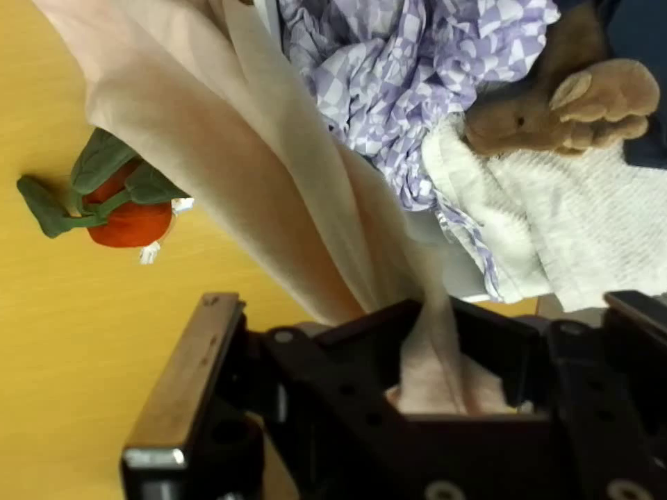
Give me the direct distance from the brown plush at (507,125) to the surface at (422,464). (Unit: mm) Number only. 341
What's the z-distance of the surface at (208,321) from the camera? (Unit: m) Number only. 0.124
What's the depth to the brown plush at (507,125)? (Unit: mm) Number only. 372
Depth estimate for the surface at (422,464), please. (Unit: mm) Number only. 74
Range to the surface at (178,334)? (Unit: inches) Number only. 25.2
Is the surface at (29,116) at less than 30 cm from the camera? No.
